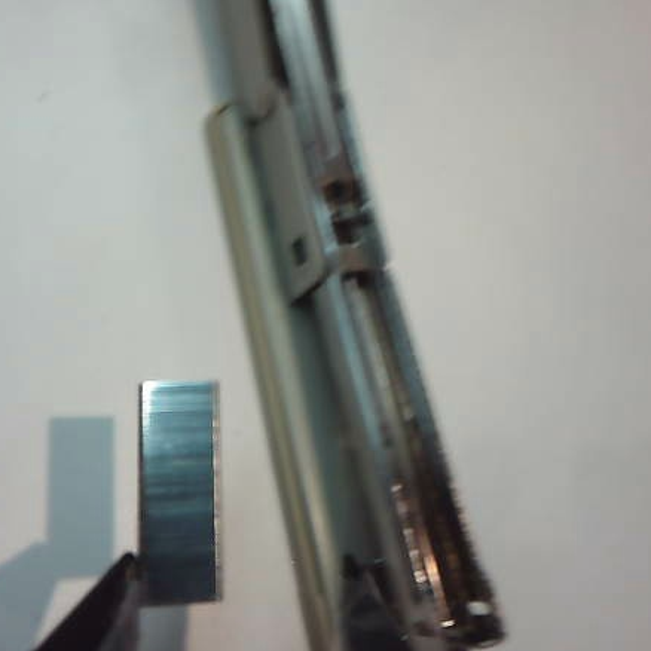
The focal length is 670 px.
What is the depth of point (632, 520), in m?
0.210
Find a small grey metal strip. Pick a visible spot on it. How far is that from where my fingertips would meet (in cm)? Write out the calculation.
Where the fingertips would meet: at (237, 579), depth ≈ 9.5 cm
Small grey metal strip: at (177, 410), depth ≈ 11.2 cm
Ahead = object depth - fingertip depth = 11.2 - 9.5 = 1.7 cm
Right of the fingertips ≈ -1.2 cm
Down from the fingertips ≈ -2.1 cm
Straight-line distance = sqrt(ahead^2 + right^2 + down^2) = sqrt(1.7^2 + (-1.2)^2 + (-2.1)^2) = 3.0 cm
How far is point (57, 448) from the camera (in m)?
0.149
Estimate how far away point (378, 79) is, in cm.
21.9
